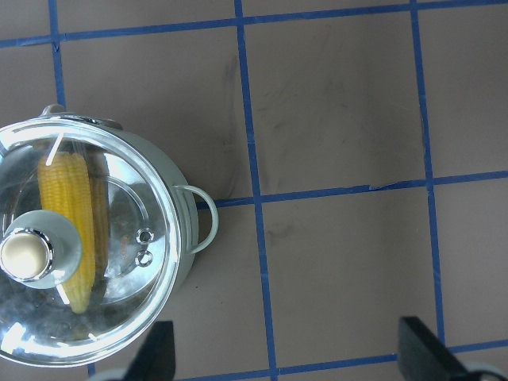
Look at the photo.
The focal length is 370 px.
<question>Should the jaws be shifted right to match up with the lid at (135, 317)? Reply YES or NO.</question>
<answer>NO</answer>
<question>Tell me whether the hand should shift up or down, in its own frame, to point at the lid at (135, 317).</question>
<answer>down</answer>
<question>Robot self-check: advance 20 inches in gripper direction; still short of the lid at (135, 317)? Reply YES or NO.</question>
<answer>NO</answer>
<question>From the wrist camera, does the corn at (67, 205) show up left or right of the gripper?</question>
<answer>left</answer>
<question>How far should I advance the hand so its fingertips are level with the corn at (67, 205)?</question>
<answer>24.2 centimeters</answer>
